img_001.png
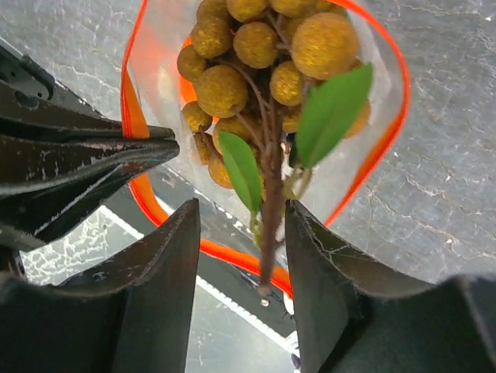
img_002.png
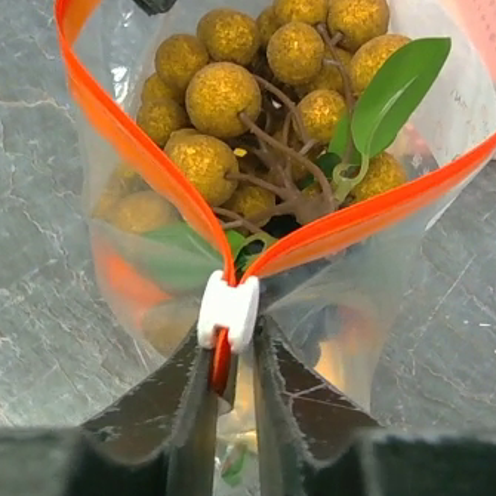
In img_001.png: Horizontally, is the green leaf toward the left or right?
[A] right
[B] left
[A] right
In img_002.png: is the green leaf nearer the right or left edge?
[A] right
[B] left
[A] right
